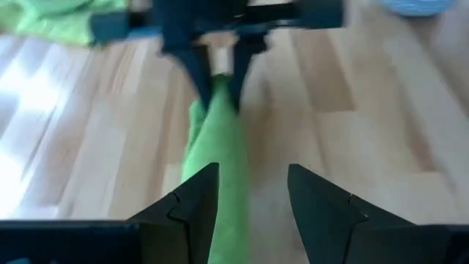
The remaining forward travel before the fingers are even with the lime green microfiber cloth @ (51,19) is 23.3 cm.
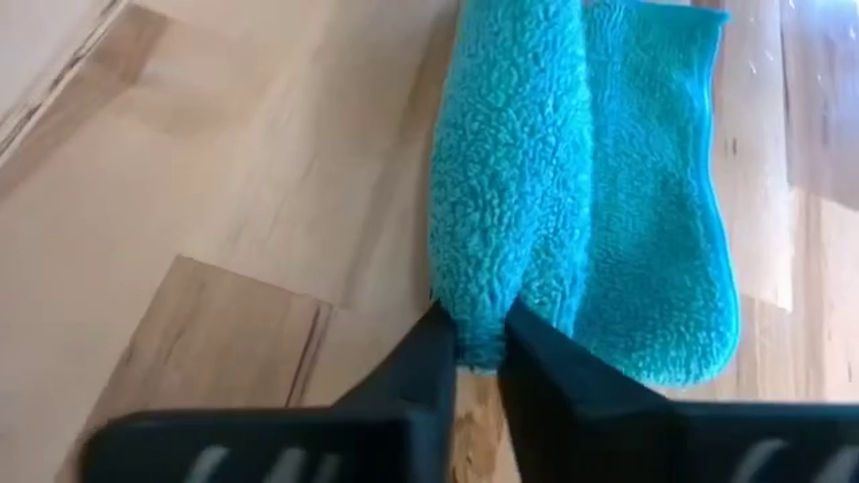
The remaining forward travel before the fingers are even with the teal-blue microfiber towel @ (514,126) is 1.3 cm.
